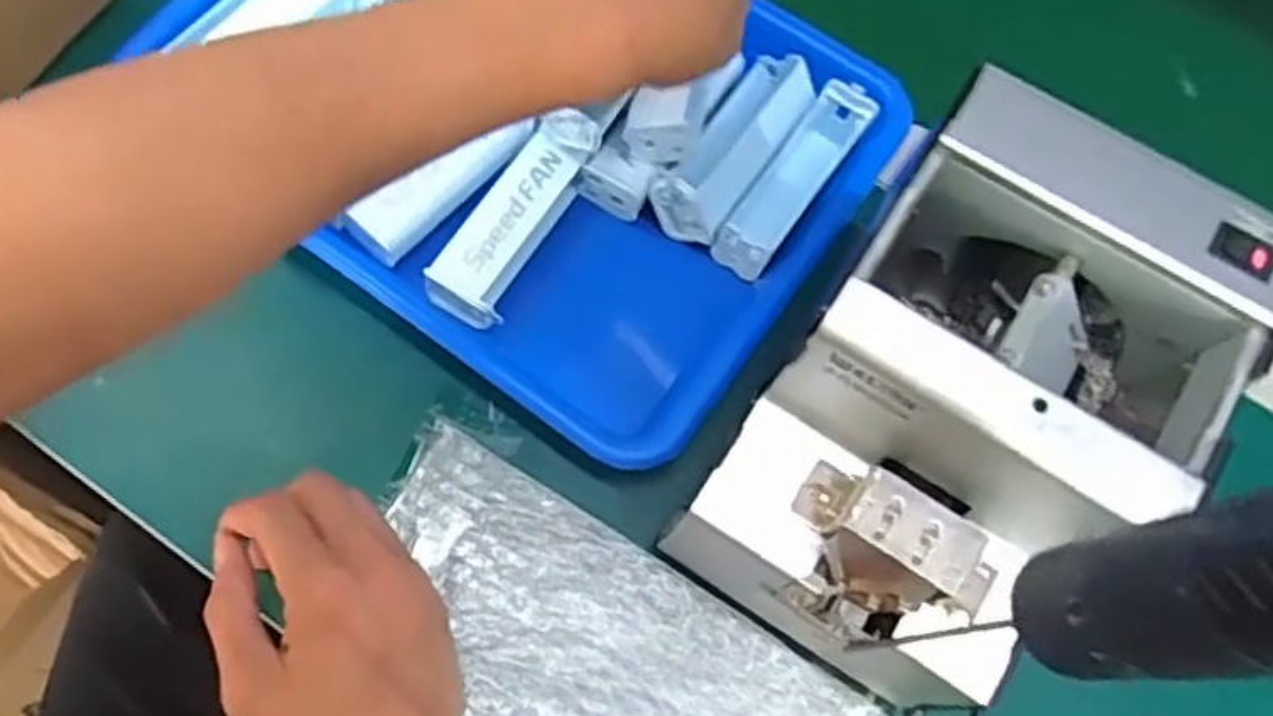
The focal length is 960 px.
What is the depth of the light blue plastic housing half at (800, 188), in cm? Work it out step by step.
Opposite edges: (859, 88), (727, 270)
Real span ≈ 10.9 cm
Apparent span = √((859 − 727)² + (270 − 88)²) = 225 px
Distance = focal length × real span / apparent span = 960 × 10.9 / 225 = 46.5 cm
